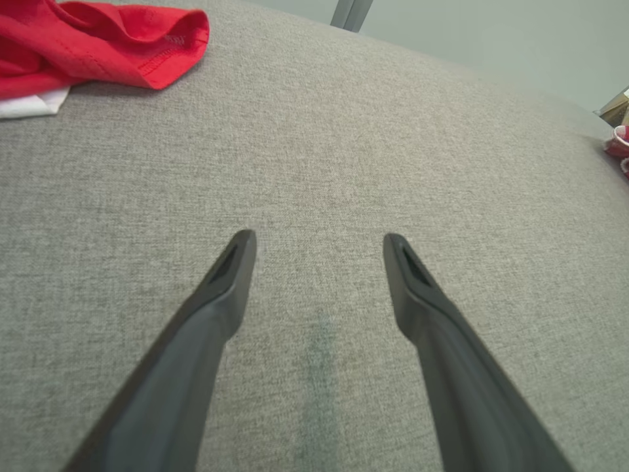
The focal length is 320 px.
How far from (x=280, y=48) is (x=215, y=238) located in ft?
0.558

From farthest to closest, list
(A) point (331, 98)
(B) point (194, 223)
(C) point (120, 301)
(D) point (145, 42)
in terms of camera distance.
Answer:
1. (A) point (331, 98)
2. (D) point (145, 42)
3. (B) point (194, 223)
4. (C) point (120, 301)

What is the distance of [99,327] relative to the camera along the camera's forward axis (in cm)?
10.4

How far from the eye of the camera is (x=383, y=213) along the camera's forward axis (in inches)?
6.90

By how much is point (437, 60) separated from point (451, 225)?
0.778 feet

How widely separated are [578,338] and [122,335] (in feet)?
0.760

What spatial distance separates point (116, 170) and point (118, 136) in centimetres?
2.0

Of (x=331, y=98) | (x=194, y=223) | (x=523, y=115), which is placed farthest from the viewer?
(x=523, y=115)

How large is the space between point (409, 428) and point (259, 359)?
66 mm

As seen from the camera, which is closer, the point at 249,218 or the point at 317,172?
the point at 249,218

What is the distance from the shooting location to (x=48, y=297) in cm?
10.2

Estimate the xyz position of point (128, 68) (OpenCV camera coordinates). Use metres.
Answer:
(-0.086, -0.078, 0.141)

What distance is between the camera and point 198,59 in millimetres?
177

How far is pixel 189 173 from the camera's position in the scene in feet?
0.472

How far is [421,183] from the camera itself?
0.656 feet

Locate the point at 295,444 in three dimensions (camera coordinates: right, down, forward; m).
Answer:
(-0.007, 0.072, 0.111)

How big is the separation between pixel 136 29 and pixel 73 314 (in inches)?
5.67

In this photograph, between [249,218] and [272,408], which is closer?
[272,408]

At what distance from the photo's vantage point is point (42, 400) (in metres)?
0.090

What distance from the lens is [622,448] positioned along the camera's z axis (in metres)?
0.164

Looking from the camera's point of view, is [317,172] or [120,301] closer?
[120,301]

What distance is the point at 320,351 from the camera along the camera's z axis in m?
0.127

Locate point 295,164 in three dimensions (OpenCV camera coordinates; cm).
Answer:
(-1.1, -3.8, 17.0)
